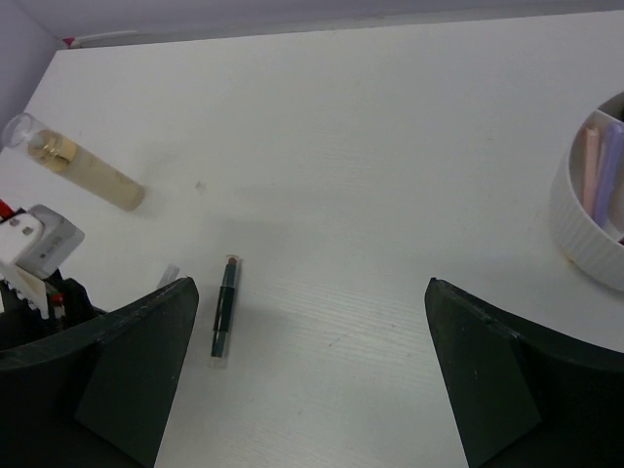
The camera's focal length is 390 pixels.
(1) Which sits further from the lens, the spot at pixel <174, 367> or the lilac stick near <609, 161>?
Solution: The lilac stick near <609, 161>.
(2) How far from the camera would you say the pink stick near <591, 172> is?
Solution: 27.8 centimeters.
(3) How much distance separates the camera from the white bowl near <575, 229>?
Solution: 27.4 centimeters.
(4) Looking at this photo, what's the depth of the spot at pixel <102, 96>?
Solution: 65.5 centimeters.
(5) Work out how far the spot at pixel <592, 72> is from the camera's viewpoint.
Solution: 38.1 centimeters.
